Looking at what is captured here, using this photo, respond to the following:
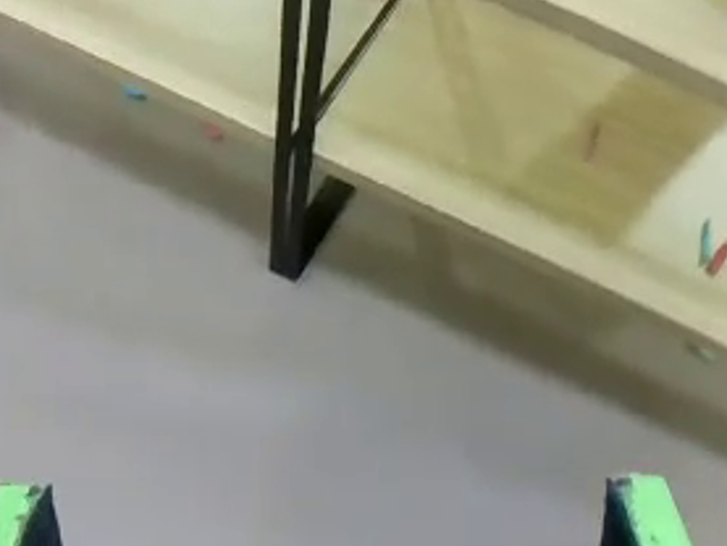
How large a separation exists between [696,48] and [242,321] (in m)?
0.396

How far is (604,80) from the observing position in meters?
0.613

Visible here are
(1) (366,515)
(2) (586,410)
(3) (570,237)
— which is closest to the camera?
(3) (570,237)

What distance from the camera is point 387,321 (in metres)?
0.693

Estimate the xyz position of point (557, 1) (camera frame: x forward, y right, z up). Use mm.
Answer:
(391, 84, 116)

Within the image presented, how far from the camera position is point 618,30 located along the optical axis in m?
0.388

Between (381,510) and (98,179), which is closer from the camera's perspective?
(381,510)

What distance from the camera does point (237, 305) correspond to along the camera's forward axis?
684 mm

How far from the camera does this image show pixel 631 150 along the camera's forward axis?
588 millimetres

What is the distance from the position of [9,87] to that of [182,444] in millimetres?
348

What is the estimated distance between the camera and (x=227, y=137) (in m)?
0.752

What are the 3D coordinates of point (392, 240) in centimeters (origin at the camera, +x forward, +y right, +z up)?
(72.5, 2.2, 2.5)

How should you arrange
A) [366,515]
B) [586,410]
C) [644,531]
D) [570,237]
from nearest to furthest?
[644,531] → [570,237] → [366,515] → [586,410]

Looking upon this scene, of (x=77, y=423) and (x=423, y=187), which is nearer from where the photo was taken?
(x=423, y=187)

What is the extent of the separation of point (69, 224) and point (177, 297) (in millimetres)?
106

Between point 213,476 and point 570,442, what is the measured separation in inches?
9.96

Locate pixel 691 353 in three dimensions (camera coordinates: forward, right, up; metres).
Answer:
(0.707, 0.255, -0.063)

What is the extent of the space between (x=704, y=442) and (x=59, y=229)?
515 millimetres

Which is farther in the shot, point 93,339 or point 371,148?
point 93,339

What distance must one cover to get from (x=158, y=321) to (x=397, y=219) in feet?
0.657

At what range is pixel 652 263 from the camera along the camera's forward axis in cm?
54.9

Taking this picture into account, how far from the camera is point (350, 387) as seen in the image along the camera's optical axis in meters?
0.665

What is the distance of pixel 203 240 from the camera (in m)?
0.707
